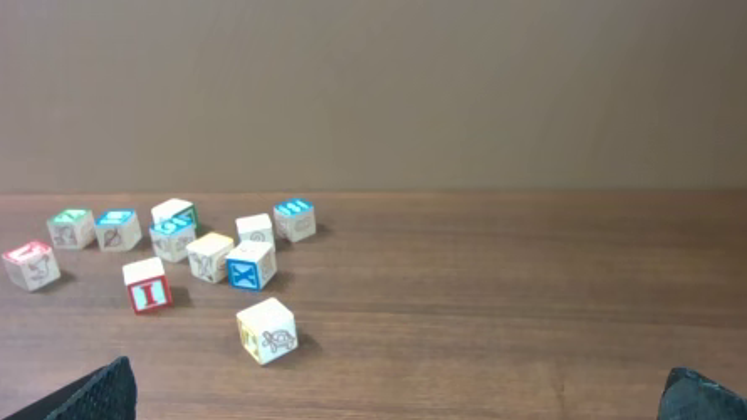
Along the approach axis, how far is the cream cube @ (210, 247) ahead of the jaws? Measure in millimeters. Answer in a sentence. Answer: Depth-wise, along the approach, the cream cube @ (210, 247) lies in front of the fingers by 337 mm.
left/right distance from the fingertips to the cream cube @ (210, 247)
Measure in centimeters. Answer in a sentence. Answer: The left/right gap between the gripper fingers and the cream cube @ (210, 247) measures 16.5 cm to the left.
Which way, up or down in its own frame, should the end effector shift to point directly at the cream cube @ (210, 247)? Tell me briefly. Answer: It's down in the gripper's frame.
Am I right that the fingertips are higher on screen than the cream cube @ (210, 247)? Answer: No.
